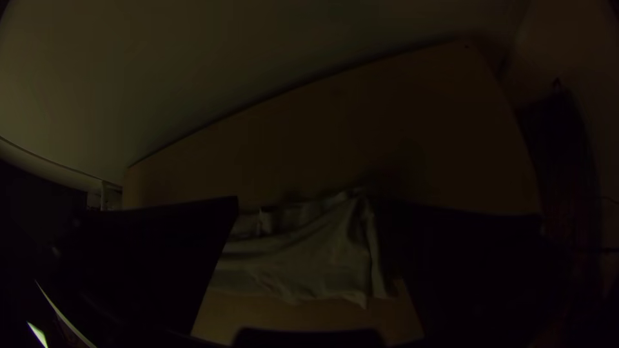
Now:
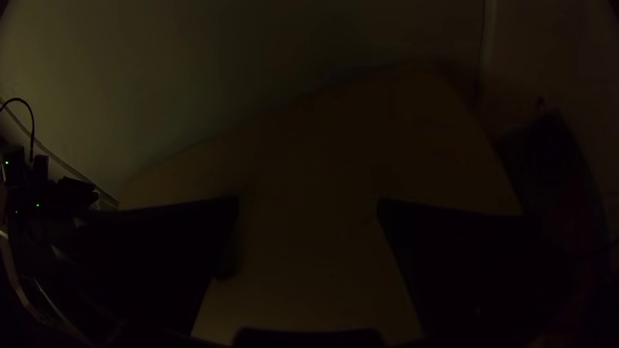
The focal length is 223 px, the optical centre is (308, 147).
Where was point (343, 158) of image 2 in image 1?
[380, 163]
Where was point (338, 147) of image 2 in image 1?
[374, 147]
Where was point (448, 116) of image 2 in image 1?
[495, 119]
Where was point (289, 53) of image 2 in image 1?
[307, 21]
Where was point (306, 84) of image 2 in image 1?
[326, 56]
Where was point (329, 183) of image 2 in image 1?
[364, 194]
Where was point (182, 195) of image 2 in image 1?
[188, 192]
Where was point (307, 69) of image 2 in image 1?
[329, 40]
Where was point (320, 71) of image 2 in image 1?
[345, 41]
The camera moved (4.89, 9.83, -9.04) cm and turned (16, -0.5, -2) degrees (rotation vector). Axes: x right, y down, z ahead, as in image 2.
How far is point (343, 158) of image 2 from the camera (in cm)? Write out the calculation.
In image 1: (380, 163)
Lens distortion: small
With the camera's turn undone = (380, 163) rotated by (-16, 0.5, 2) degrees = (385, 232)
Parallax in y = 232 − 158 = 74 px
Pixels from centre = 232 − 147 = 85 px
Depth = (focal length × move down − pixels from centre × move ahead) ÷ parallax = (223 × 9.83 − 85 × (-9.04)) ÷ 74 = (2192.09 − (-768.4)) ÷ 74 = 2960.49 ÷ 74 = 40.0 cm
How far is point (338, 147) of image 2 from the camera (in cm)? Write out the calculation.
In image 1: (374, 147)
Lens distortion: small
With the camera's turn undone = (374, 147) rotated by (-16, 0.5, 2) degrees = (378, 214)
Parallax in y = 214 − 147 = 67 px
Pixels from centre = 214 − 147 = 67 px
Depth = (focal length × move down − pixels from centre × move ahead) ÷ parallax = (223 × 9.83 − 67 × (-9.04)) ÷ 67 = (2192.09 − (-605.68)) ÷ 67 = 2797.77 ÷ 67 = 41.8 cm
